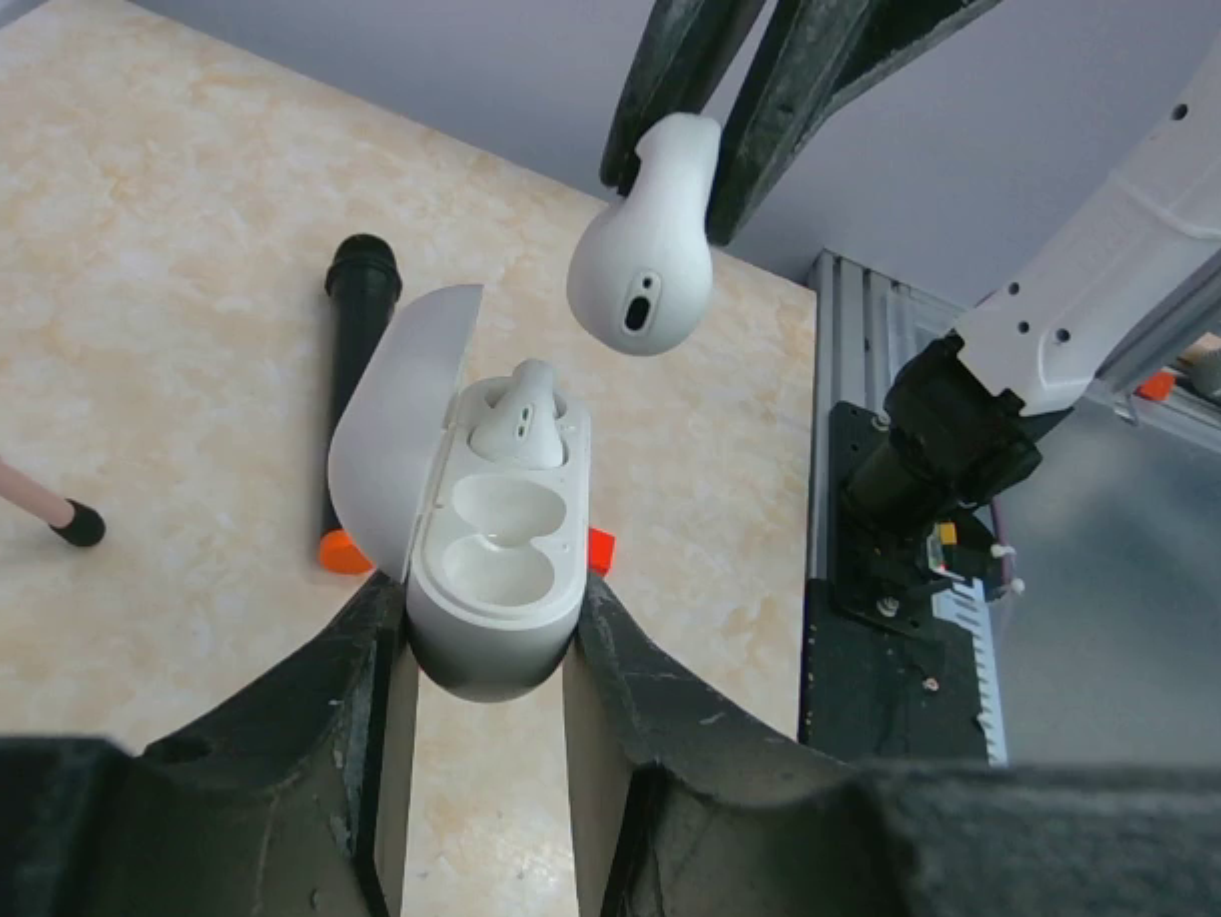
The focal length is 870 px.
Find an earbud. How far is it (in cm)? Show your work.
Location: (639, 275)
Opposite edges: (635, 353), (647, 131)
Size in pixels = √((647 - 635)² + (353 - 131)²) = 222 px
Actual size ≈ 2.2 cm
Distance from the camera = focal length · actual size / size in pixels = 870 · 2.2 / 222 = 8.6 cm
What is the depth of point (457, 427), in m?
0.133
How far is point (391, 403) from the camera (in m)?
0.116
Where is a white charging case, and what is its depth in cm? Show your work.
Location: (469, 525)
Opposite edges: (387, 329), (564, 647)
Size in pixels = √((564 - 387)² + (647 - 329)²) = 364 px
Actual size ≈ 5.4 cm
Distance from the camera = focal length · actual size / size in pixels = 870 · 5.4 / 364 = 12.9 cm
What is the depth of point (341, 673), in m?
0.095
